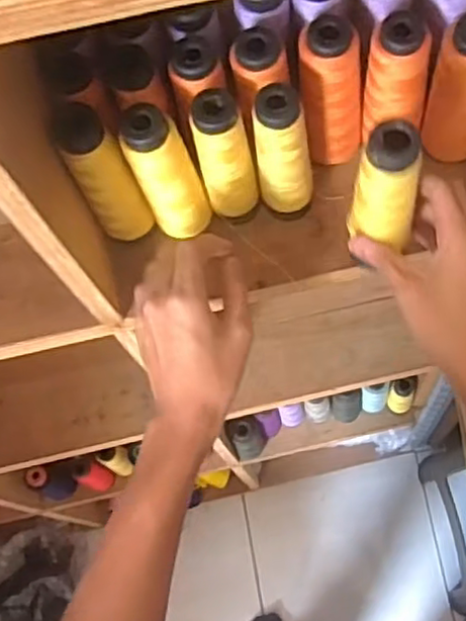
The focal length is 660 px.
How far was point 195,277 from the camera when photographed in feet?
1.477

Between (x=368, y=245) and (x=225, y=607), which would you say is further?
(x=225, y=607)

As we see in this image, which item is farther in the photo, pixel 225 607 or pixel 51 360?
pixel 225 607

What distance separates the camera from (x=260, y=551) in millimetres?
1385

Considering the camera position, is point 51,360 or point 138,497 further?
point 51,360

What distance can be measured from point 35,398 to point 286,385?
322 millimetres

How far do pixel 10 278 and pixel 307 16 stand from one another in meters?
0.301

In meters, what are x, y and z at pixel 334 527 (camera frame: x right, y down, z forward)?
(0.223, 0.483, 1.393)

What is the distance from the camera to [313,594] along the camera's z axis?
4.393 feet

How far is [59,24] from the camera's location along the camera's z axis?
0.302 meters

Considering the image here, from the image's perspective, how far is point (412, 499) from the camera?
1.382m

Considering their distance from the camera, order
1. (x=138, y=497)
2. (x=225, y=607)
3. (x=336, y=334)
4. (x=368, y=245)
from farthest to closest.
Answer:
(x=225, y=607) > (x=336, y=334) > (x=368, y=245) > (x=138, y=497)

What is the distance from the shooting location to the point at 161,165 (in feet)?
1.636

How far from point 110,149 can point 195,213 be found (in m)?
0.083

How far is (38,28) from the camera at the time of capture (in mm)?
303

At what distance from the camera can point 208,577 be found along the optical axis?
136.6 centimetres

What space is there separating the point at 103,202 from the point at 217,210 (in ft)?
0.287

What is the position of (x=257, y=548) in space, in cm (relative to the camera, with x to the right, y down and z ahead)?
(5.1, 52.4, 138.7)

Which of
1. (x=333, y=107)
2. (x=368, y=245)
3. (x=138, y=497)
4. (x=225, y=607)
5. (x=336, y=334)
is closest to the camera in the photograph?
(x=138, y=497)

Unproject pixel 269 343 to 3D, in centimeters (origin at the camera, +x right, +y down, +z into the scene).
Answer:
(5.0, 4.6, 87.5)

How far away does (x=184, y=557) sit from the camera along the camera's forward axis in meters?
1.374

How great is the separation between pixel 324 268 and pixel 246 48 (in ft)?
0.532

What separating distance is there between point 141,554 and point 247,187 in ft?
0.930
